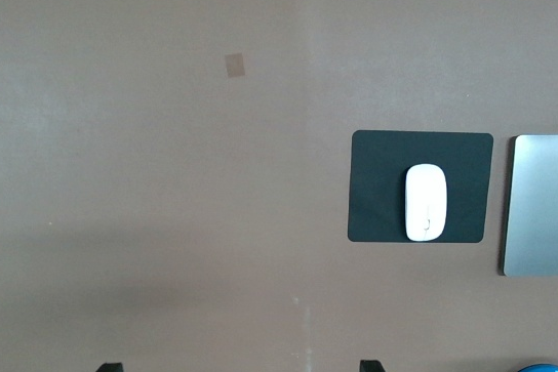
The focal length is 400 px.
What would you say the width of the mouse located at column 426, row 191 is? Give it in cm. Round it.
6 cm

